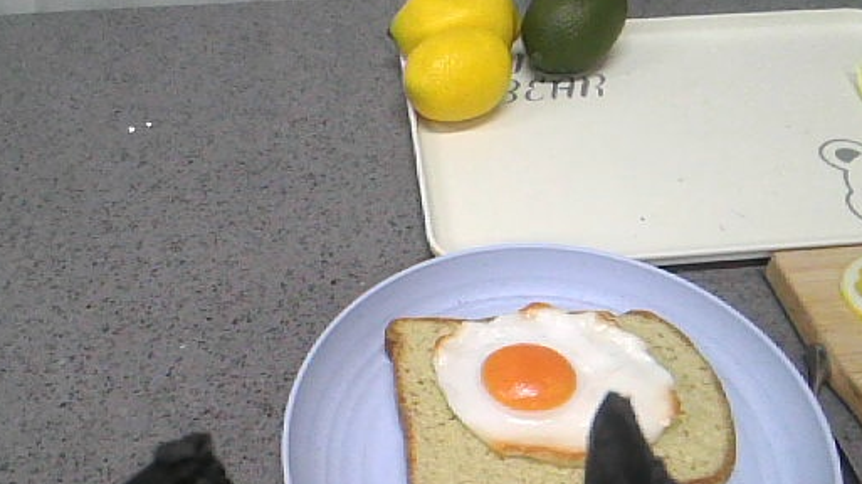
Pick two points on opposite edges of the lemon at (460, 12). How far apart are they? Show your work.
Actual span ~ 8.5 cm
Edge pixels: (393, 18), (516, 8)
Apparent span = sqrt((516 - 393)**2 + (18 - 8)**2) = 123 px
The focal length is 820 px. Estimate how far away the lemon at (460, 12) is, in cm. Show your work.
Distance from the camera = focal length * actual span / apparent span = 820 * 8.5 / 123 = 56.7 cm
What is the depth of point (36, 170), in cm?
52.3
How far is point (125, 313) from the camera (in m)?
0.43
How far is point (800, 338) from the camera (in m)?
0.42
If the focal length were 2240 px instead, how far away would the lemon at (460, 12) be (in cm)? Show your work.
Distance from the camera = focal length * actual span / apparent span = 2240 * 8.5 / 123 = 154.8 cm
